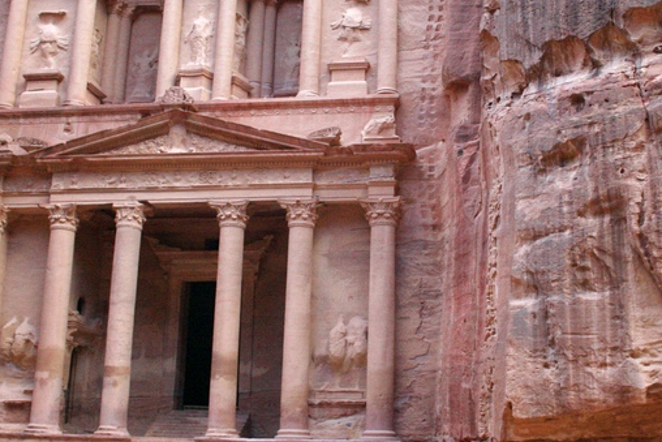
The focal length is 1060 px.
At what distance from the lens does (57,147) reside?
23.6 metres

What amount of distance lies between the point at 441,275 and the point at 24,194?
31.2 feet

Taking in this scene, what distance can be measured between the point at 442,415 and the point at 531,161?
6276 mm

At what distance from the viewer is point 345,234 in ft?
75.5

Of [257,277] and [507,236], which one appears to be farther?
[257,277]

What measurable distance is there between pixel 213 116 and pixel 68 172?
11.2ft

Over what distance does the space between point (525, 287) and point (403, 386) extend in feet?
21.4

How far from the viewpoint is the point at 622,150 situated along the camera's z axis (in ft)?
49.9

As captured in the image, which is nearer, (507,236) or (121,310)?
(507,236)

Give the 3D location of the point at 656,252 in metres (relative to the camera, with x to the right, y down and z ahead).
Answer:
(4.50, 0.43, 14.49)

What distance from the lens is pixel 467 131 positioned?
20.9 m

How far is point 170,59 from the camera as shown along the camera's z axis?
82.8 feet

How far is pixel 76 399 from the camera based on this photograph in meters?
24.6

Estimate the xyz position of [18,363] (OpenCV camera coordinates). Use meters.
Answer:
(-6.76, 3.08, 23.52)

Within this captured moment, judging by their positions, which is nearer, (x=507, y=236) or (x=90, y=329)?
(x=507, y=236)

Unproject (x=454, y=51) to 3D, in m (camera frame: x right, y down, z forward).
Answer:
(2.57, -3.53, 21.95)

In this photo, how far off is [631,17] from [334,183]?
841 centimetres

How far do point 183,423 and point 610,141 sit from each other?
12425 millimetres

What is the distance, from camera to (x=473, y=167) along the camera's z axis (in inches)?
797

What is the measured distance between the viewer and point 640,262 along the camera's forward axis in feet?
48.2

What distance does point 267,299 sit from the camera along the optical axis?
980 inches
